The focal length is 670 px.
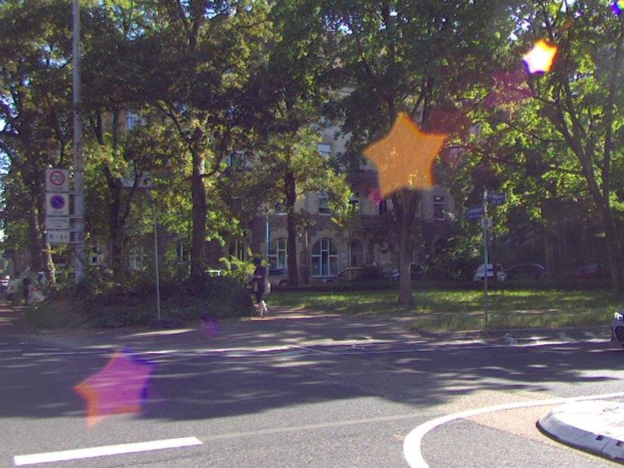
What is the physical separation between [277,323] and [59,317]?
18.7 ft

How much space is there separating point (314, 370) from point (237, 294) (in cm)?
1086

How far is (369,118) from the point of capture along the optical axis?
71.5ft

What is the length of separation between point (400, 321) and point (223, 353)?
23.0ft

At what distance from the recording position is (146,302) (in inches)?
713

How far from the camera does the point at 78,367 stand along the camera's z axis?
903cm

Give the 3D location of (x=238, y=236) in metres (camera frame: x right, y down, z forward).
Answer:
(-6.39, 0.26, 57.50)

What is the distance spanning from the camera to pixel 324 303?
21684 mm

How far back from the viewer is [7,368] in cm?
889

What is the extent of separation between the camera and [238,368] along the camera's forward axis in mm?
9068

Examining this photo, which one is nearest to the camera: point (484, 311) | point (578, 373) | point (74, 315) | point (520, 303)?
point (578, 373)

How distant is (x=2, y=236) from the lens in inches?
1342

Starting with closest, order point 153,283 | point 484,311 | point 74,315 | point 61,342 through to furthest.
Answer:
point 61,342, point 74,315, point 484,311, point 153,283

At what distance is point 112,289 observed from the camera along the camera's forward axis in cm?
2044

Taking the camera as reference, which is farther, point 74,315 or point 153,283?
point 153,283

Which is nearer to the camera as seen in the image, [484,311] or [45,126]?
[484,311]

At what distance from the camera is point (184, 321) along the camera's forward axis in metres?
16.4

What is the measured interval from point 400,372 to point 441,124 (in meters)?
17.9

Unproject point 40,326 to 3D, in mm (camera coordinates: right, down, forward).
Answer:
(-6488, 2115, 15674)

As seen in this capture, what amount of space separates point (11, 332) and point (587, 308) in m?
15.5

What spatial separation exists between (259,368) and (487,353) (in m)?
4.14

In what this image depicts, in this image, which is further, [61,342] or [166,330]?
[166,330]

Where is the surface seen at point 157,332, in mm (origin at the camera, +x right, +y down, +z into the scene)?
(-3357, 2059, 14349)
